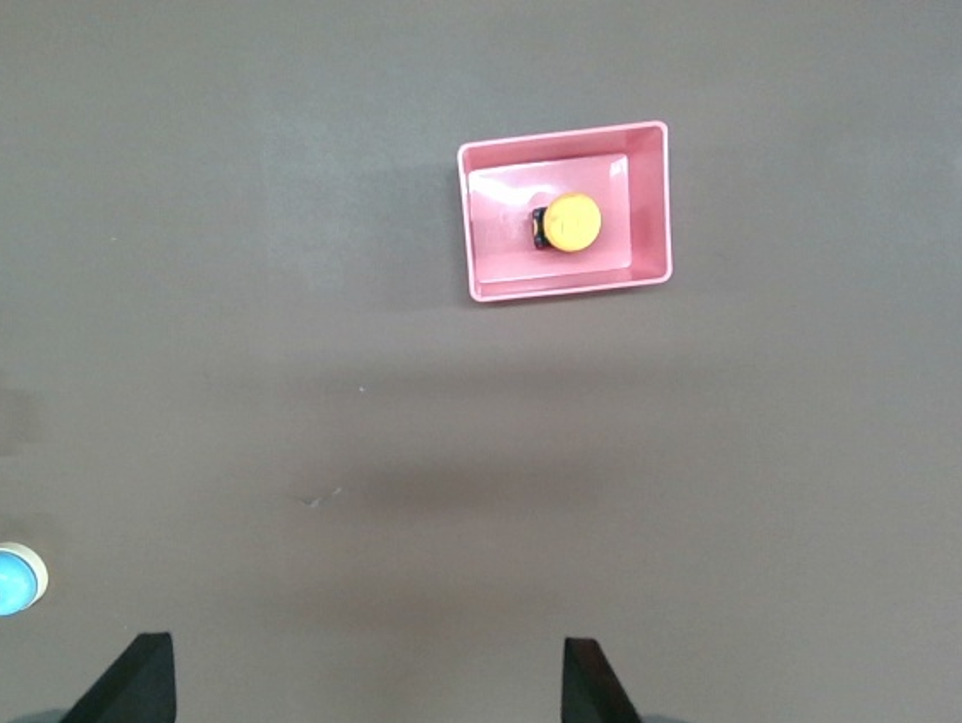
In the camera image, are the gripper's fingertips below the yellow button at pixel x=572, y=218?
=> Yes.
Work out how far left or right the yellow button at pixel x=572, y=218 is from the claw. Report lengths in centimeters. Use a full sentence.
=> The left-right offset of the yellow button at pixel x=572, y=218 with respect to the end effector is 11.9 cm right.
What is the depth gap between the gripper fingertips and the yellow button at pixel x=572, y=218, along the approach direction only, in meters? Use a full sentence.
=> Only counting the approach direction, the yellow button at pixel x=572, y=218 is forward of the fingertip plane by 0.307 m.
